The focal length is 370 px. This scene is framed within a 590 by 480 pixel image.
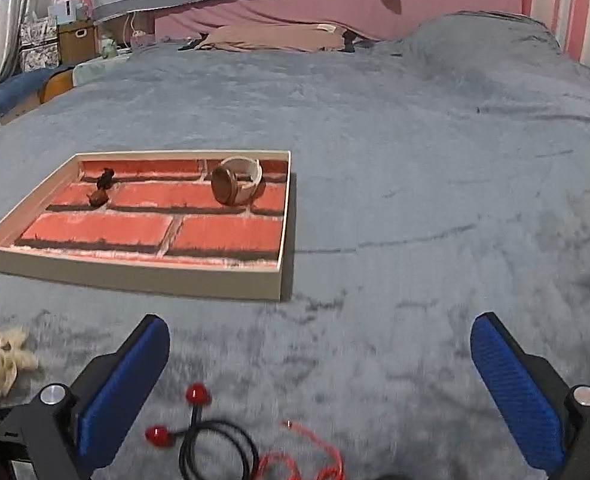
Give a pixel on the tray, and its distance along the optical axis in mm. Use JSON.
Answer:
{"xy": [132, 277], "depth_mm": 293}

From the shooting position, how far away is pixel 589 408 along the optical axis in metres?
0.06

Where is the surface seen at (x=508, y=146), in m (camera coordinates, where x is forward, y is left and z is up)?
(0.518, -0.347, 0.148)

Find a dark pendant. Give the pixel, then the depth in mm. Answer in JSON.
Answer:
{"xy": [101, 184], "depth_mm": 452}

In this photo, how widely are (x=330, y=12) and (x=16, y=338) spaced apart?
1850 mm

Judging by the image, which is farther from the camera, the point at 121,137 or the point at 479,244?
the point at 121,137

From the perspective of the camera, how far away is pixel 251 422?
0.22 meters

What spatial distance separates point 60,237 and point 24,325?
0.448 feet

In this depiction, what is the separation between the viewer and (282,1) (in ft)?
5.17

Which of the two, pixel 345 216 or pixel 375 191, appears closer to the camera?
pixel 345 216

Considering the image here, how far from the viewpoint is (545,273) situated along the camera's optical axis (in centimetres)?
29.6

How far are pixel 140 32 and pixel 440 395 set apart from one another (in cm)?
220.6

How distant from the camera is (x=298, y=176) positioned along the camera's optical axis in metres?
0.49

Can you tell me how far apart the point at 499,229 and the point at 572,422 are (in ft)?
1.16

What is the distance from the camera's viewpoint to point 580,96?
508 millimetres

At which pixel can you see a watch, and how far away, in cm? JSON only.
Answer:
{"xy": [235, 185], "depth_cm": 41.2}

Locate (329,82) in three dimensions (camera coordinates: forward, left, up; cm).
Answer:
(93.4, -8.9, 42.3)

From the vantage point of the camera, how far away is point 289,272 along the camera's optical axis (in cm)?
33.8

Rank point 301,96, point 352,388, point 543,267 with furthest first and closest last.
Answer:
1. point 301,96
2. point 543,267
3. point 352,388

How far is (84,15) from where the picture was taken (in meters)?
1.73
